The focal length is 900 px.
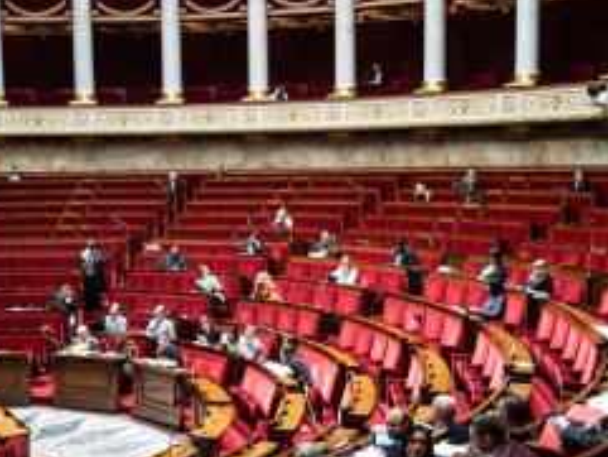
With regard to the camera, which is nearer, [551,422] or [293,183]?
[551,422]

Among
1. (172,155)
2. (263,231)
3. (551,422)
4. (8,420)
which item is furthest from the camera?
(172,155)

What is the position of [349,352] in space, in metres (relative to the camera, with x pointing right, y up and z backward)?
(0.56, -1.54, -11.10)

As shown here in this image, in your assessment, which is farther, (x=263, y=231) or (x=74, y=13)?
(x=74, y=13)

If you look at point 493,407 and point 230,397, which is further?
point 230,397

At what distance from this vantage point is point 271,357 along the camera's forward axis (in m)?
11.6

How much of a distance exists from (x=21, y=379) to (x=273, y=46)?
15.5 m

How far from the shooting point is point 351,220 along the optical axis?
17.6 metres

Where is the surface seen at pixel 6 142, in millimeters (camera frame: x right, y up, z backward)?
(-7380, 2110, -22224)

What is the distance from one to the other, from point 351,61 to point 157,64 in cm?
735

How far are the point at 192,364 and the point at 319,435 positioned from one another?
4542 mm

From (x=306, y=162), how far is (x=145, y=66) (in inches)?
284

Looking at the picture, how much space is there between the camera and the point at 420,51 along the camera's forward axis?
2470 centimetres

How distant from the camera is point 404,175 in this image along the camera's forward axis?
19695mm

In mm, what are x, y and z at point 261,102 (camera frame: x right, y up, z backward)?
(-1051, 3025, -21922)

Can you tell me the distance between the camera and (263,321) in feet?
42.1

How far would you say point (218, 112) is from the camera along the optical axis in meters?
22.1

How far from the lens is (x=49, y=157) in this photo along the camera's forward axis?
884 inches

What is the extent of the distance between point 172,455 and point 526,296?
15.5 feet

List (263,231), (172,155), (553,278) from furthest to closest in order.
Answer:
(172,155), (263,231), (553,278)

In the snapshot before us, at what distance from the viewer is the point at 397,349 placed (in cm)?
987

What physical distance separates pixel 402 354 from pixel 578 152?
395 inches

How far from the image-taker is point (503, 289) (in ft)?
35.3
